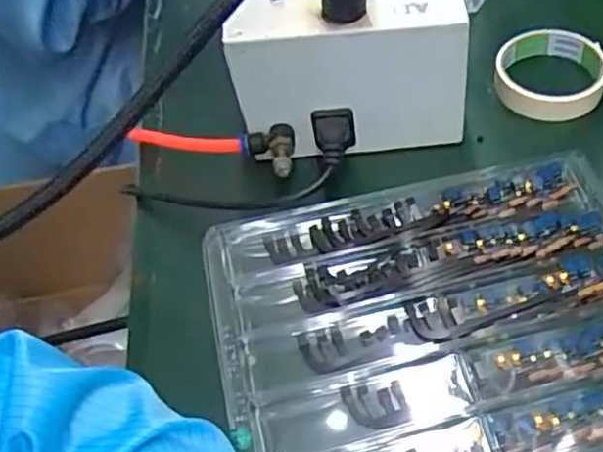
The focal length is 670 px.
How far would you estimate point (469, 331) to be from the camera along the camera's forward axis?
392mm

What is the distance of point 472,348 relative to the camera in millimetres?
386

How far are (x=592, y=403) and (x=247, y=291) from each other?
0.22 meters

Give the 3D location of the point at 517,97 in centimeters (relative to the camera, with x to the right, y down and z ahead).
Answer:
(17.0, -10.1, 51.8)

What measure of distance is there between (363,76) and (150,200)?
177mm

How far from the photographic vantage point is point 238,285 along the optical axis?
1.434 ft

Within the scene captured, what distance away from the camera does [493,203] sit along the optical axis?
0.45m

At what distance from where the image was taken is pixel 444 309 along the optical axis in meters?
0.41

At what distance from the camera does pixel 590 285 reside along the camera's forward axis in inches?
15.70

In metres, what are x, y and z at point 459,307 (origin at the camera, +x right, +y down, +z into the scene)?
(0.099, 0.051, 0.405)

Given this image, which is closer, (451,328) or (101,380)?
(101,380)

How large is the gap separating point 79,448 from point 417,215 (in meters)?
0.25

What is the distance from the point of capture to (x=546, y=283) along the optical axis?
0.41 meters

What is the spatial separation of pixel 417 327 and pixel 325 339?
58 mm

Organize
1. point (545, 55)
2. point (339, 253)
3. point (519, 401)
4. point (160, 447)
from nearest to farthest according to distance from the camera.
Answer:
point (160, 447) → point (519, 401) → point (339, 253) → point (545, 55)

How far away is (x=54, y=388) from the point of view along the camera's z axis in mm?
320

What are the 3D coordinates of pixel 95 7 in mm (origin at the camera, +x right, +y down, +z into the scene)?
(-203, -218, 751)

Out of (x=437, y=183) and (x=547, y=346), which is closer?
(x=547, y=346)

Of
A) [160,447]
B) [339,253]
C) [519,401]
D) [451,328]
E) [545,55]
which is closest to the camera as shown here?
[160,447]

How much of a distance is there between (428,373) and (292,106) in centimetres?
21.2

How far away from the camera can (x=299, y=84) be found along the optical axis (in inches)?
18.39

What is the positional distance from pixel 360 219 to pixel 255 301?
91mm

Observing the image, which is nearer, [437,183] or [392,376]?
[392,376]
